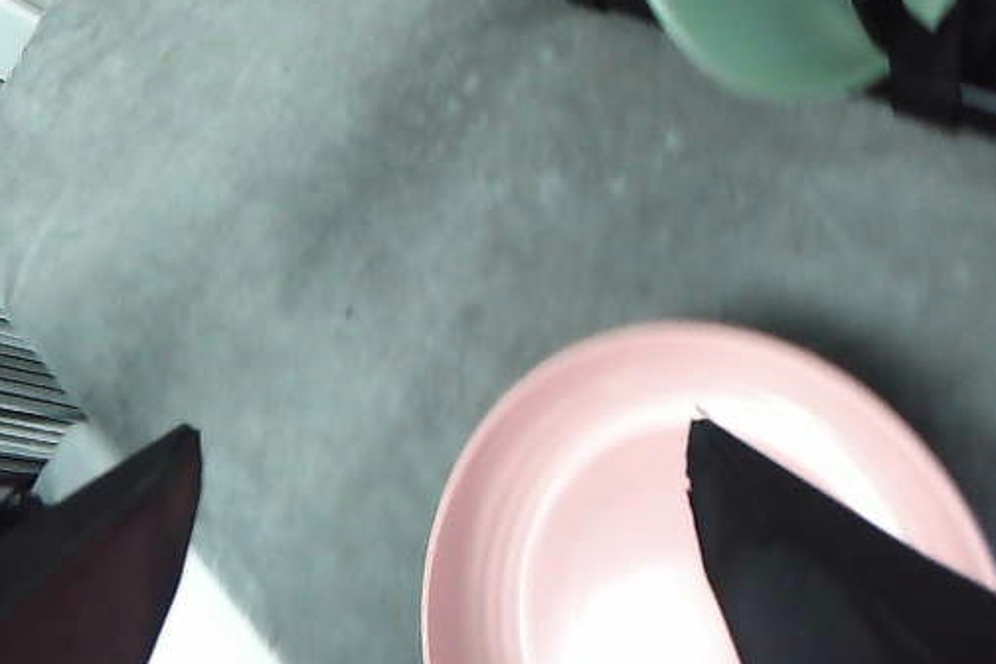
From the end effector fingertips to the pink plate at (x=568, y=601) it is 256 mm.
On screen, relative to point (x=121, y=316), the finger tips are lower.
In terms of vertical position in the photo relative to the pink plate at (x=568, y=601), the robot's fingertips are further up.
